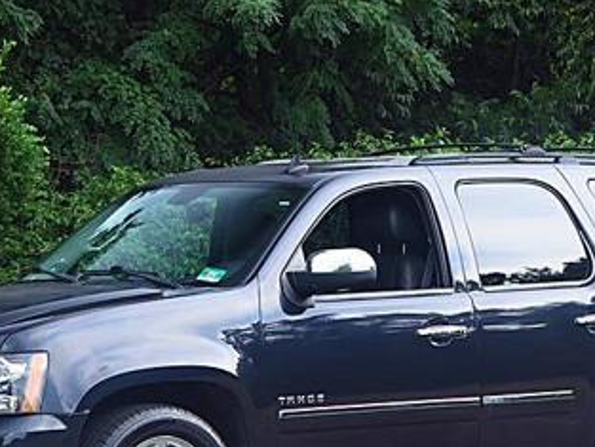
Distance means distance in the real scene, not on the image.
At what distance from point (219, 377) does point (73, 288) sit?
0.91 metres

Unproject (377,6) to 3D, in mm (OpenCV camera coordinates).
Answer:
(883, -2396, 25403)

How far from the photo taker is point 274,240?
36.1 feet

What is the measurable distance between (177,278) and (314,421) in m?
0.95

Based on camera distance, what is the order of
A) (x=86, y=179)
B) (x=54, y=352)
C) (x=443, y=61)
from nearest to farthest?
(x=54, y=352), (x=86, y=179), (x=443, y=61)

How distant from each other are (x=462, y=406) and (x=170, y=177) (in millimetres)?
2088

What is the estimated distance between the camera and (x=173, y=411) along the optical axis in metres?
10.3

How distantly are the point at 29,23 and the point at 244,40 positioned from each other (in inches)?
94.4

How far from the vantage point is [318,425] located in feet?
35.3

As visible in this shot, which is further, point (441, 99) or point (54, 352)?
point (441, 99)

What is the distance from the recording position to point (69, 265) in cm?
1170

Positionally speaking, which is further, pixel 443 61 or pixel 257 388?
pixel 443 61

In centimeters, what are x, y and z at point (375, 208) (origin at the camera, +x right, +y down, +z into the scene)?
(39, -8, 1154)

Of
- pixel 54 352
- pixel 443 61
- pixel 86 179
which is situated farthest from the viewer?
pixel 443 61

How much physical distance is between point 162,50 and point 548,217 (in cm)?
1450

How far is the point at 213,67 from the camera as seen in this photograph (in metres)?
27.5

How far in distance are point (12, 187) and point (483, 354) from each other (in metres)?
8.59

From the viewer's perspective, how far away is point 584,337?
38.4 feet

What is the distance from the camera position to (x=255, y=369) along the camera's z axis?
34.7ft

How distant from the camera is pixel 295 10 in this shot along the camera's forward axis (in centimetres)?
2563

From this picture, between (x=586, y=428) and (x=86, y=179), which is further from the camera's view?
(x=86, y=179)

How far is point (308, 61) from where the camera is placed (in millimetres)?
26390

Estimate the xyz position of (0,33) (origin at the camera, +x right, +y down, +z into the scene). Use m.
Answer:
(-3.27, -2.10, 25.32)
